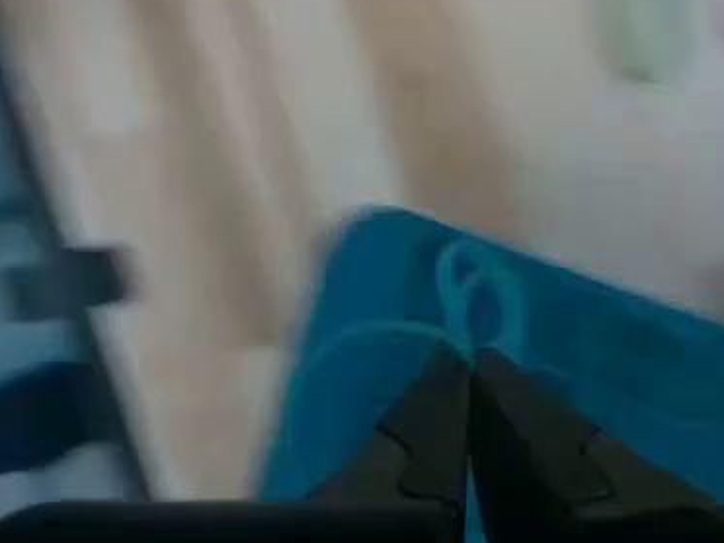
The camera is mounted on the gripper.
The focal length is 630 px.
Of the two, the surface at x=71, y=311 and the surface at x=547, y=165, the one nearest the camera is the surface at x=547, y=165.
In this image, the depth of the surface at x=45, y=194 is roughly twenty-eight centimetres.
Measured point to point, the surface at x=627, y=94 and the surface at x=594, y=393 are ten centimetres apart.
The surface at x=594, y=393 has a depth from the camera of twenty-two centimetres.
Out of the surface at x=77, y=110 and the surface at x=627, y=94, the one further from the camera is the surface at x=77, y=110.
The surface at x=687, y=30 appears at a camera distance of twenty centimetres.
